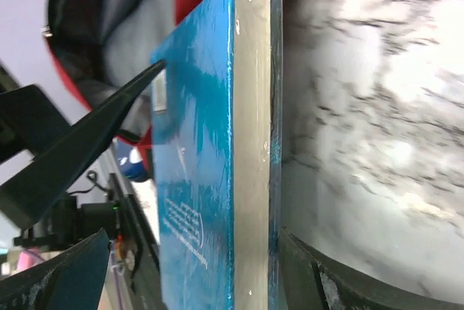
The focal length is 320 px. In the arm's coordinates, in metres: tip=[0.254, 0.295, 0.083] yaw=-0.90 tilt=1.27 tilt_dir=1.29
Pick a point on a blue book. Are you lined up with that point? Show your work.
Blue book: at (216, 100)
Spot straight below the gripper: (215, 237)
Gap right in the image ≈ 0.013 m
Gap up in the image ≈ 0.061 m
Image right, in the arm's axes = (cos(yaw), sin(yaw)) = (cos(-0.90), sin(-0.90)) = (0.622, -0.783)
Image up, in the arm's axes = (-sin(yaw), cos(yaw)) = (0.783, 0.622)
Move = gap right × image right + gap up × image up = 0.013 × (0.622, -0.783) + 0.061 × (0.783, 0.622) = (0.056, 0.028) m
New position = tip + move = (0.254, 0.295) + (0.056, 0.028) = (0.310, 0.323) m
Distance to move = √(0.056² + 0.028²) = 0.063 m
Lined up (within 0.02 m)? 0.063 ≥ 0.02, so no
